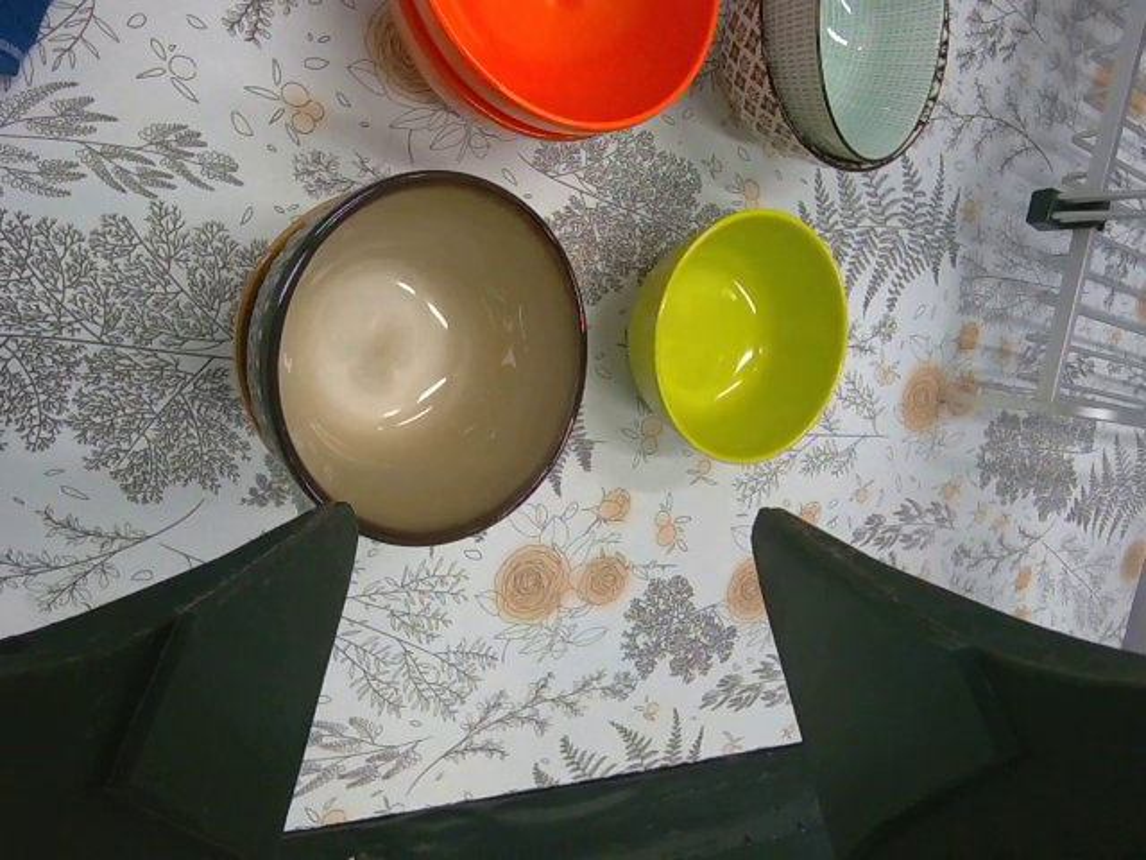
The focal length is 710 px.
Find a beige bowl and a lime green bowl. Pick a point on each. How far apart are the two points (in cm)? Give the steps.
Beige bowl: pixel (412, 375), depth ≈ 26.5 cm
Lime green bowl: pixel (738, 326), depth ≈ 36.1 cm
Gap in the image plane ≈ 15.1 cm
Depth gap = 36.1 − 26.5 = 9.6 cm
Straight-line distance = √(gap in the image plane² + depth gap²) = √(15.1² + 9.6²) = 17.9 cm
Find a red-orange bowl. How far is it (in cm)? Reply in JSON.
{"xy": [591, 67], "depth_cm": 24.5}
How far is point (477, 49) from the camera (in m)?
0.229
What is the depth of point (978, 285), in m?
0.459
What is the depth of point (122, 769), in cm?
7.1
